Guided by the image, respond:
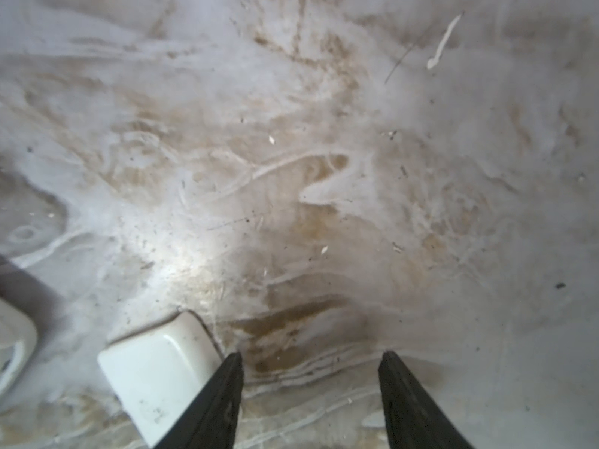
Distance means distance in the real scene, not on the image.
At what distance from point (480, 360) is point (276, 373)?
0.284 feet

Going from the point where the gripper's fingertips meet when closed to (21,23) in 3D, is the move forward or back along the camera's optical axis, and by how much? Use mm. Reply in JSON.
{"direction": "back", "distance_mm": 18}

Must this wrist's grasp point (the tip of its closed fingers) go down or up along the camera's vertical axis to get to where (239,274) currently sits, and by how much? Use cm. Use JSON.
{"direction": "up", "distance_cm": 3.3}

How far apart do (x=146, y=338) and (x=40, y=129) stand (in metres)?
0.071

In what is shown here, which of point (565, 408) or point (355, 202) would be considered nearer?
point (355, 202)

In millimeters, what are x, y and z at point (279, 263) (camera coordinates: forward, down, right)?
(92, 13, -7)

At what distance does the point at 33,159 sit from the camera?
0.083 meters

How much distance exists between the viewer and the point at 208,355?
0.097 meters

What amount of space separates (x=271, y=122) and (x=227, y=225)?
3.6 cm

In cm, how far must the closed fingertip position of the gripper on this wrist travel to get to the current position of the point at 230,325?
3.3

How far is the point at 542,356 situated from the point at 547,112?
9.5 centimetres

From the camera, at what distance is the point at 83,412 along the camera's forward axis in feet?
0.326

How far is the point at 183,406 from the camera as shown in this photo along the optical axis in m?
0.096

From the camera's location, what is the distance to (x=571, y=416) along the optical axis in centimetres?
11.2

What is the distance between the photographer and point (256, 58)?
8.0 centimetres

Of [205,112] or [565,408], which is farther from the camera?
[565,408]

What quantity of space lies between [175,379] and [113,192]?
0.066 meters

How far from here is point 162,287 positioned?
9.2 cm

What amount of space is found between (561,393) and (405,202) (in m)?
0.115

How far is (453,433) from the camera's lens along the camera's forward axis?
0.190ft

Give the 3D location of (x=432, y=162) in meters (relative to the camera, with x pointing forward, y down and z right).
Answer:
(0.088, -0.021, 0.048)

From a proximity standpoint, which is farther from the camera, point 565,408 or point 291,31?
point 565,408

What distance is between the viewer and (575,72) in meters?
0.085

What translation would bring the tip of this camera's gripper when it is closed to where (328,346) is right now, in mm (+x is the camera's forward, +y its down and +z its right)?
(4, -5, 8)

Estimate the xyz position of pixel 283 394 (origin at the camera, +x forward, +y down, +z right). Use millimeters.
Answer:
(102, 64, -6)
